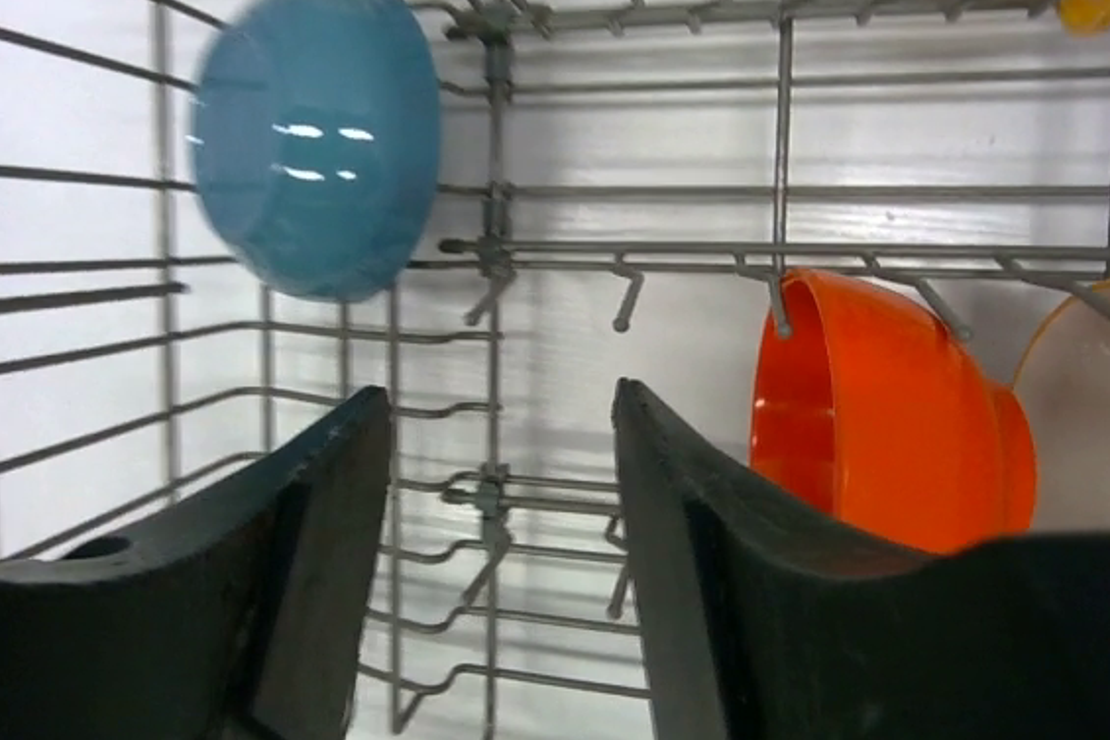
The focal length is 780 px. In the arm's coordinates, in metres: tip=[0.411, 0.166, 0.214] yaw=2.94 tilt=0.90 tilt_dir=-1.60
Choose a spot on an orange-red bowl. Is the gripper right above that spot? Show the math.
Orange-red bowl: pixel (883, 424)
Where the gripper would land: (615, 346)
Offset right in the picture ≈ 0.080 m
Offset up in the picture ≈ -0.014 m
Picture right, in the arm's axes = (cos(yaw), sin(yaw)) = (cos(2.94), sin(2.94)) = (-0.980, 0.200)
Picture up, in the arm's axes = (-sin(yaw), cos(yaw)) = (-0.200, -0.980)
Move = offset right × picture right + offset up × picture up = 0.080 × (-0.980, 0.200) + (-0.014) × (-0.200, -0.980) = (-0.076, 0.030) m
Goal = tip + move = (0.411, 0.166) + (-0.076, 0.030) = (0.335, 0.196) m
Length of the move = √((-0.076)² + 0.030²) = 0.082 m
Lined up (within 0.02 m)? 0.082 ≥ 0.02, so no
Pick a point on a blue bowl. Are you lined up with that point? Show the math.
Blue bowl: pixel (315, 120)
Where the gripper would land: (615, 346)
Offset right in the picture ≈ -0.073 m
Offset up in the picture ≈ 0.073 m
Picture right, in the arm's axes = (cos(yaw), sin(yaw)) = (cos(2.94), sin(2.94)) = (-0.980, 0.200)
Picture up, in the arm's axes = (-sin(yaw), cos(yaw)) = (-0.200, -0.980)
Move = offset right × picture right + offset up × picture up = -0.073 × (-0.980, 0.200) + 0.073 × (-0.200, -0.980) = (0.057, -0.086) m
Goal = tip + move = (0.411, 0.166) + (0.057, -0.086) = (0.468, 0.080) m
Length of the move = √(0.057² + (-0.086)²) = 0.103 m
Lined up (within 0.02 m)? 0.103 ≥ 0.02, so no
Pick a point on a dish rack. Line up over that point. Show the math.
Dish rack: pixel (494, 12)
Where the gripper would land: (615, 346)
Offset right in the picture ≈ -0.042 m
Offset up in the picture ≈ 0.133 m
Picture right, in the arm's axes = (cos(yaw), sin(yaw)) = (cos(2.94), sin(2.94)) = (-0.980, 0.200)
Picture up, in the arm's axes = (-sin(yaw), cos(yaw)) = (-0.200, -0.980)
Move = offset right × picture right + offset up × picture up = -0.042 × (-0.980, 0.200) + 0.133 × (-0.200, -0.980) = (0.015, -0.139) m
Goal = tip + move = (0.411, 0.166) + (0.015, -0.139) = (0.426, 0.027) m
Length of the move = √(0.015² + (-0.139)²) = 0.140 m
Already lined up (within 0.02 m)? 0.140 ≥ 0.02, so no
